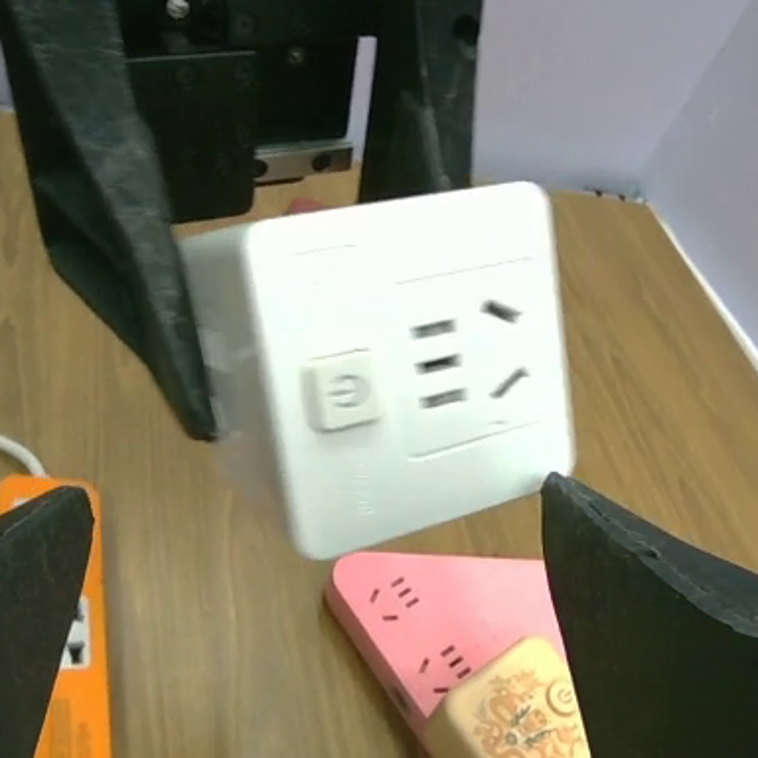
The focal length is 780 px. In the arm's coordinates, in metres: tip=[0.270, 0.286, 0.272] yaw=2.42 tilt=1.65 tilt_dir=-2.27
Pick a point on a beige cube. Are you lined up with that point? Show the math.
Beige cube: pixel (520, 735)
Where the gripper would land if lowered straight down: (314, 500)
Gap right in the picture ≈ 0.125 m
Gap up in the picture ≈ 0.027 m (measured parallel to the ground, though from here the point appears below the landing spot)
Picture right, in the arm's axes = (cos(yaw), sin(yaw)) = (cos(2.42), sin(2.42)) = (-0.751, 0.661)
Picture up, in the arm's axes = (-sin(yaw), cos(yaw)) = (-0.661, -0.751)
Move = gap right * picture right + gap up * picture up = 0.125 * (-0.751, 0.661) + 0.027 * (-0.661, -0.751) = (-0.112, 0.062) m
Target = tip + move = (0.270, 0.286) + (-0.112, 0.062) = (0.158, 0.348) m
Distance to move = sqrt((-0.112)^2 + 0.062^2) = 0.128 m
Lined up (within 0.02 m)? 0.128 >= 0.02, so no
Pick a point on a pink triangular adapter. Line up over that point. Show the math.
Pink triangular adapter: pixel (447, 632)
Where the gripper would land if lowered straight down: (314, 500)
Gap right in the picture ≈ 0.122 m
Gap up in the picture ≈ 0.096 m (measured parallel to the ground, though from here the point appears below the landing spot)
Picture right, in the arm's axes = (cos(yaw), sin(yaw)) = (cos(2.42), sin(2.42)) = (-0.751, 0.661)
Picture up, in the arm's axes = (-sin(yaw), cos(yaw)) = (-0.661, -0.751)
Move = gap right * picture right + gap up * picture up = 0.122 * (-0.751, 0.661) + 0.096 * (-0.661, -0.751) = (-0.155, 0.009) m
Target = tip + move = (0.270, 0.286) + (-0.155, 0.009) = (0.115, 0.295) m
Distance to move = sqrt((-0.155)^2 + 0.009^2) = 0.155 m
Already lined up (within 0.02 m)? 0.155 >= 0.02, so no
